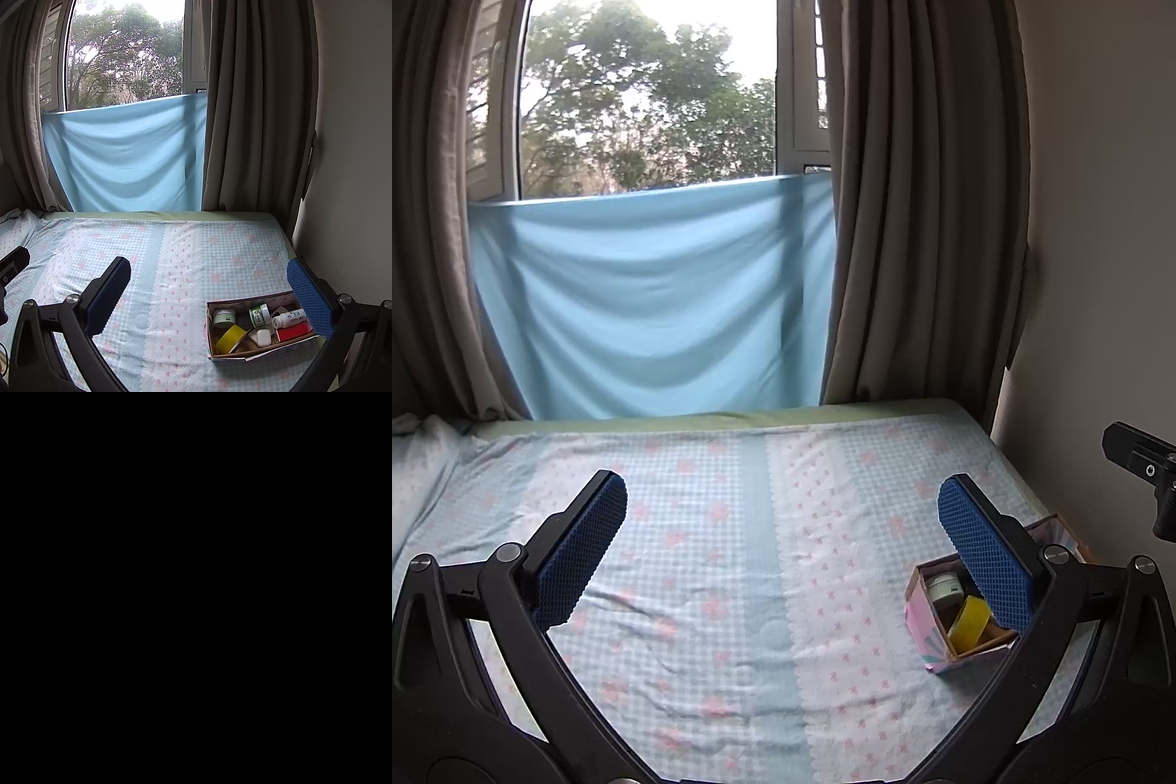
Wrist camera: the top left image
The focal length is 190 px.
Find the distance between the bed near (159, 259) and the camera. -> 73.9 cm.
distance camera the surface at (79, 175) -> 117.2 cm.
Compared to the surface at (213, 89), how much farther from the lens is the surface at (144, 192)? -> 48.1 cm.
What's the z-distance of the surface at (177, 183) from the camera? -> 120.2 cm.
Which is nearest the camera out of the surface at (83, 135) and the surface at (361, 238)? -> The surface at (361, 238).
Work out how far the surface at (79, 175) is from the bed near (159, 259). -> 93.4 cm.
